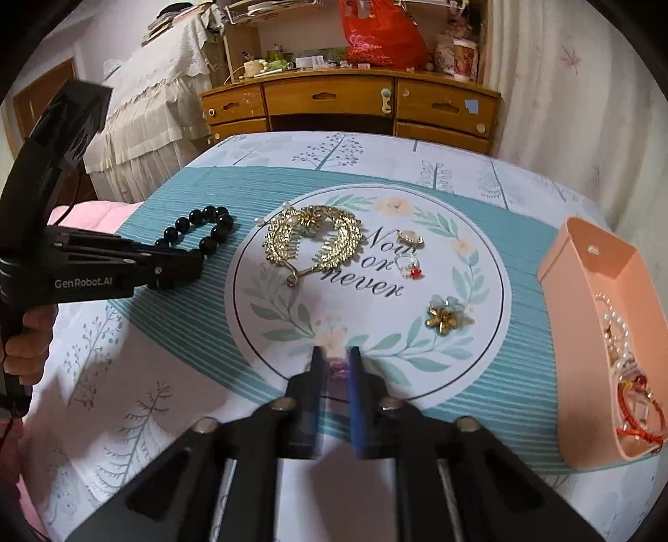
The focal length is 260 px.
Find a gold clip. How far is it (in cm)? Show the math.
Position in the image: (410, 237)
Opposite edges: (396, 234), (423, 243)
Apparent span = √((423 − 396)² + (243 − 234)²) = 28 px
True span ≈ 2.1 cm
Distance from the camera = focal length × true span / apparent span = 260 × 2.1 / 28 = 19.5 cm
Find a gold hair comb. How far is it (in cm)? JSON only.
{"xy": [313, 242], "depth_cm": 18.8}
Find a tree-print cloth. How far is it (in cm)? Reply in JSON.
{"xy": [125, 375], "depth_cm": 12.7}
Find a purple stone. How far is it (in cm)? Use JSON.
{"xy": [337, 369], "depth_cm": 12.8}
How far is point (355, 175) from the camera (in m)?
0.248
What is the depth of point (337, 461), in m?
0.099
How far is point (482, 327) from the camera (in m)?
0.136
